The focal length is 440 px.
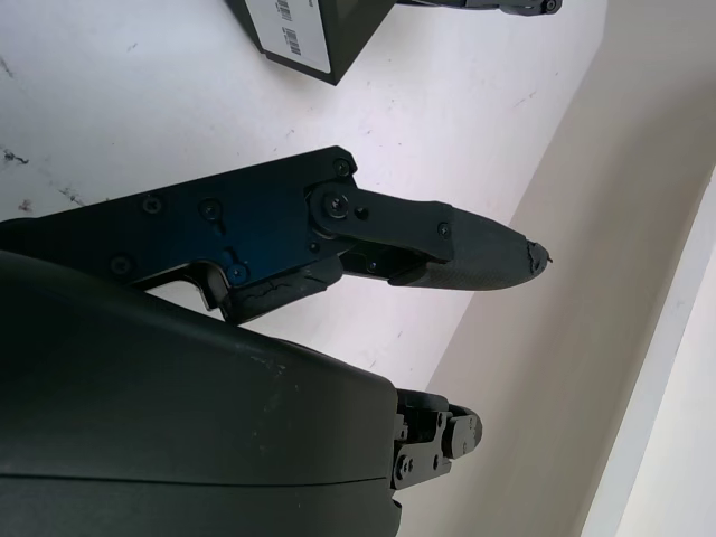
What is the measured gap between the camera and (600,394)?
72.7 cm

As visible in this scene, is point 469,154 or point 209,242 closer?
point 209,242

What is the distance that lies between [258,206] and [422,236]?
3.6 centimetres

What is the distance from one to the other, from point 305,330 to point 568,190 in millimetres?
658

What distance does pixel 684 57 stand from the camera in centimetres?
81.6

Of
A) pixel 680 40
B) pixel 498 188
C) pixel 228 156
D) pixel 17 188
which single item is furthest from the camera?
pixel 680 40

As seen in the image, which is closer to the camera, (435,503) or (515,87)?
(515,87)

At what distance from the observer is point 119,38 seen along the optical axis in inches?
6.50

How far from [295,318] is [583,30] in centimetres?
71.4

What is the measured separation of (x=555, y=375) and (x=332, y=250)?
2.537ft

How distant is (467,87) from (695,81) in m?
0.677

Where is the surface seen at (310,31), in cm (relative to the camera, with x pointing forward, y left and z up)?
(17.9, 2.3, 9.7)

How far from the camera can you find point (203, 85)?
199 mm

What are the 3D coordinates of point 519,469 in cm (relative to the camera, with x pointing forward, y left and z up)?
(72.0, -25.1, -32.9)

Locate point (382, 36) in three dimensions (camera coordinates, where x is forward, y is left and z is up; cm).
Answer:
(29.4, -1.0, 15.7)

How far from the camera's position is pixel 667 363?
598mm

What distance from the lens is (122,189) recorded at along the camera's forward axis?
18.7cm

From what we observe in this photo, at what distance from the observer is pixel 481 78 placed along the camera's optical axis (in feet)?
1.486

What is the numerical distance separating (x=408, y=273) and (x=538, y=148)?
0.722 metres

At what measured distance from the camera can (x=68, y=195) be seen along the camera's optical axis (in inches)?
6.70

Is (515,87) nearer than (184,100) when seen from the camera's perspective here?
No

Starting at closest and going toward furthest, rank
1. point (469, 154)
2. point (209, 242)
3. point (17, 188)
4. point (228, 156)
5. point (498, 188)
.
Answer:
1. point (209, 242)
2. point (17, 188)
3. point (228, 156)
4. point (469, 154)
5. point (498, 188)

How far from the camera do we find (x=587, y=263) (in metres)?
0.802
